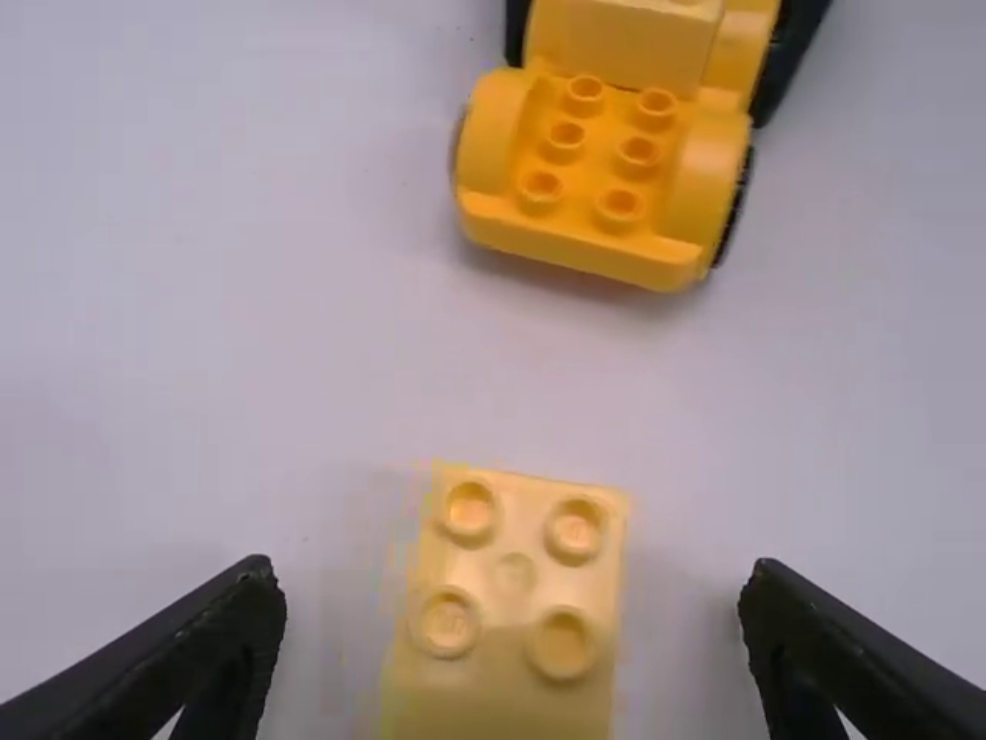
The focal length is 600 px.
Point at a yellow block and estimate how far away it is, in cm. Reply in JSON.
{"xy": [504, 646], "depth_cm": 8.2}
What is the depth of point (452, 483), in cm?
9.3
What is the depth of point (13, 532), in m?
0.11
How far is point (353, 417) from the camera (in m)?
0.12
